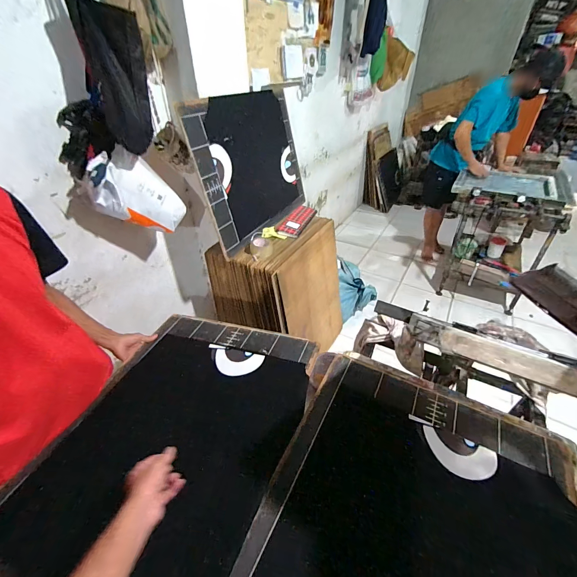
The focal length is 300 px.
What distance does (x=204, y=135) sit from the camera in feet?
3.659

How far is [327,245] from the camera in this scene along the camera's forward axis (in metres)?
1.643

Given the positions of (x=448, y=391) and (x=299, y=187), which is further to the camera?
(x=299, y=187)

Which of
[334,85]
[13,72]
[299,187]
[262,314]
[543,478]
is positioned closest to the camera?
[543,478]

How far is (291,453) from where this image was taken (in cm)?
71.2

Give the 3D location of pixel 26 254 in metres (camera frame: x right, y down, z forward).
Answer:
(-0.587, -0.077, 0.667)

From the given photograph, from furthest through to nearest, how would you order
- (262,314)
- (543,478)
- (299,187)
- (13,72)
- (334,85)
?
(334,85), (299,187), (262,314), (13,72), (543,478)

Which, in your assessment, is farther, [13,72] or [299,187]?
[299,187]

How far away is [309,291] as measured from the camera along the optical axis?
156.3cm

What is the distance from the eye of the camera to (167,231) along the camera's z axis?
1168mm

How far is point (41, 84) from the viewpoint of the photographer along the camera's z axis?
0.861 metres

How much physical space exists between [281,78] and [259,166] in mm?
662

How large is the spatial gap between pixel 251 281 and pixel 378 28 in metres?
2.050

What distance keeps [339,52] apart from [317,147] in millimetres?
699

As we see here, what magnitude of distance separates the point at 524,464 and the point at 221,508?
697mm

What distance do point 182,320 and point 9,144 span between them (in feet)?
2.333

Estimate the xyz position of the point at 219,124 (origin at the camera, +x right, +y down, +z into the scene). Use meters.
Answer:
(-0.276, -0.656, 1.192)

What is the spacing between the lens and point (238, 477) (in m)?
0.672

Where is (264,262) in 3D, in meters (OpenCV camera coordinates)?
(-0.104, -0.113, 1.309)

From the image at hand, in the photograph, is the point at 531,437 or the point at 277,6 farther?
the point at 277,6

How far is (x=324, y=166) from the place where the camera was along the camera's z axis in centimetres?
263.2

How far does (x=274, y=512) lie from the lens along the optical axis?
0.618 meters

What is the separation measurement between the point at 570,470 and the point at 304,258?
1.113m
